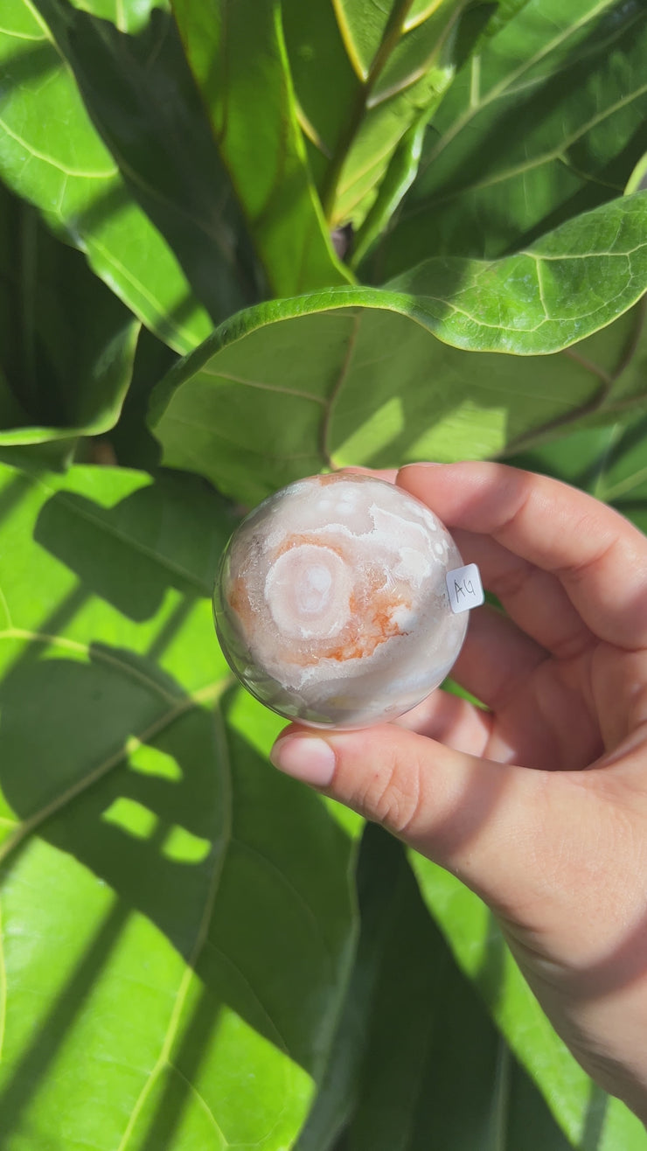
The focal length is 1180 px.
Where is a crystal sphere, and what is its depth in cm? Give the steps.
Pixel: (338, 601)
Opposite edges: (337, 474), (344, 725)
Span in pixels = √((344 - 337)² + (725 - 474)²) = 251 px
Actual span ≈ 5.8 cm
Distance = focal length × actual span / span in pixels = 1180 × 5.8 / 251 = 27.3 cm
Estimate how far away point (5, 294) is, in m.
0.389
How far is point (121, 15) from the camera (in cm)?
35.9
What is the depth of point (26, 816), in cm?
32.4
